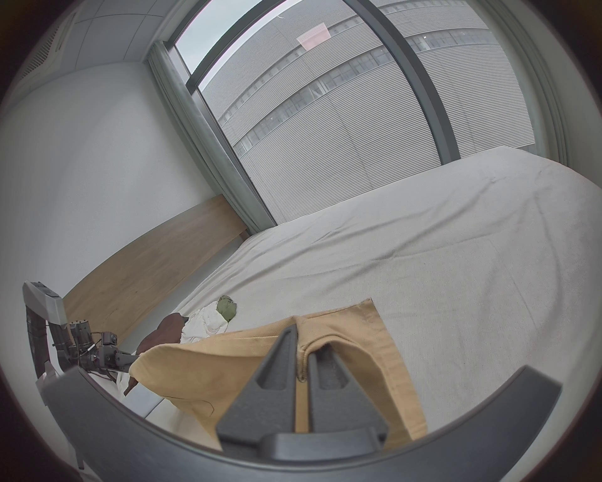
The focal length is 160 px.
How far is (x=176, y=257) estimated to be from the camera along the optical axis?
90.1 cm

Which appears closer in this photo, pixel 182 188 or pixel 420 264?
pixel 420 264

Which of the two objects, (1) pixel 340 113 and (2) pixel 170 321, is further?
(1) pixel 340 113

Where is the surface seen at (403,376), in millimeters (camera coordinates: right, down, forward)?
(125, 162, 137)

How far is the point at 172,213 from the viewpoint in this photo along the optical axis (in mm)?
998

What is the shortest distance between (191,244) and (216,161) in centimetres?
67.4

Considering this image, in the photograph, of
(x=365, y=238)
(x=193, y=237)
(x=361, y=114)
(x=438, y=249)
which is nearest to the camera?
(x=438, y=249)

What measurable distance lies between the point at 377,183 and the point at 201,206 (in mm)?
1296

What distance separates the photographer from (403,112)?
0.70 meters

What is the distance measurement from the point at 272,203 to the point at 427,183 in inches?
43.34

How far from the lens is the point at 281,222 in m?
1.39

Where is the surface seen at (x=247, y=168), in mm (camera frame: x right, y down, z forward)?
(-451, -622, 1268)

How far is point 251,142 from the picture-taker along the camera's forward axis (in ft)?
3.74

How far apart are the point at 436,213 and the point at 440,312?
0.31 meters

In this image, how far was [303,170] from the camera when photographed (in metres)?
1.11

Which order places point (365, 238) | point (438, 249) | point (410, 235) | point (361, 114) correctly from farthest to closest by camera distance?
1. point (361, 114)
2. point (365, 238)
3. point (410, 235)
4. point (438, 249)

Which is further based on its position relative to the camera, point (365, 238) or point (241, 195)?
point (241, 195)

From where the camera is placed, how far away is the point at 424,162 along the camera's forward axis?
30.98 inches

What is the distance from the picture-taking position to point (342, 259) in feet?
1.42

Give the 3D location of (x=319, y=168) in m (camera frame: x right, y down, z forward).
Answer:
(0.129, -0.507, 1.066)

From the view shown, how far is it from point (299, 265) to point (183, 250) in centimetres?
89.1

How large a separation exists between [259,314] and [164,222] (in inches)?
38.83

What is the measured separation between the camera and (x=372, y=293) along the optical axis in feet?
0.93
